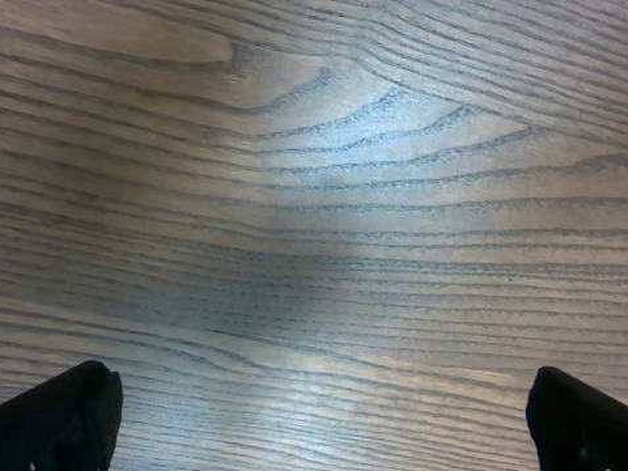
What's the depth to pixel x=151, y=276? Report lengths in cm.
18.1
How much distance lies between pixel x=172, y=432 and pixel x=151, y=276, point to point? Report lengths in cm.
7.7
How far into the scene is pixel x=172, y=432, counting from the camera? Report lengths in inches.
7.8
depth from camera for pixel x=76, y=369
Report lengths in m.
0.087
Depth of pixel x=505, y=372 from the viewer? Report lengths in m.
0.214
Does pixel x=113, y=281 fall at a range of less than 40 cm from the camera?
yes
